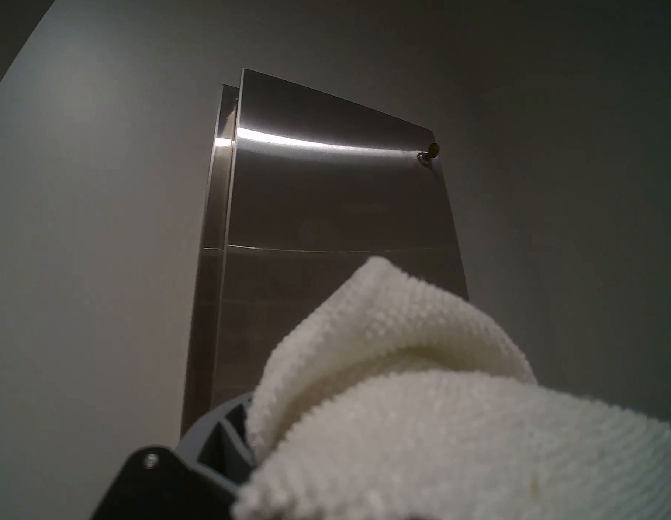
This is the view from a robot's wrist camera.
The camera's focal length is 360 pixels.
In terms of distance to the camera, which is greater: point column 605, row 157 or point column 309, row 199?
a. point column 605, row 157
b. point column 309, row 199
a
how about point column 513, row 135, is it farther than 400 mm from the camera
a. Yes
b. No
a
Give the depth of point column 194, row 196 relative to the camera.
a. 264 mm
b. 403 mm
b
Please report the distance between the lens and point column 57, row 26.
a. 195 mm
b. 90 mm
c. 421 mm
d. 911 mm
c
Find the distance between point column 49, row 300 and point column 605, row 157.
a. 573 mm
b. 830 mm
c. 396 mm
b
